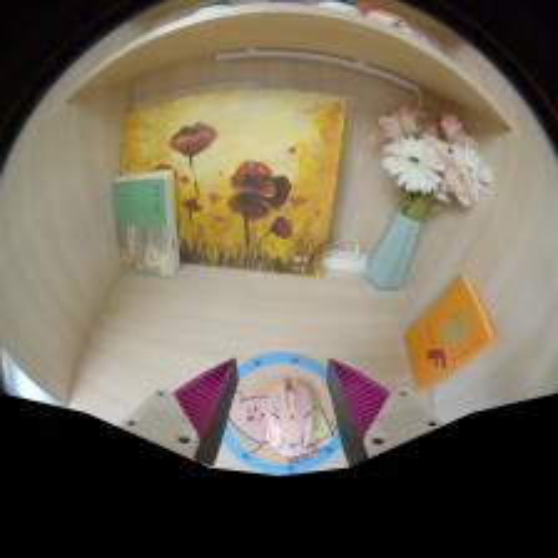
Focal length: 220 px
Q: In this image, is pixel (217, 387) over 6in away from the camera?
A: no
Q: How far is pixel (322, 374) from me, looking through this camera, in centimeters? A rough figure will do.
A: 34cm
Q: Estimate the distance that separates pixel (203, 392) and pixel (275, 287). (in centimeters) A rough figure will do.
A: 38cm
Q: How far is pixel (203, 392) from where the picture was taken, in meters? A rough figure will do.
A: 0.10m
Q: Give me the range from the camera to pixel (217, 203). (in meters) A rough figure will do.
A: 0.42m
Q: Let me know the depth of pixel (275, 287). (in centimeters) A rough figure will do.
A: 48cm
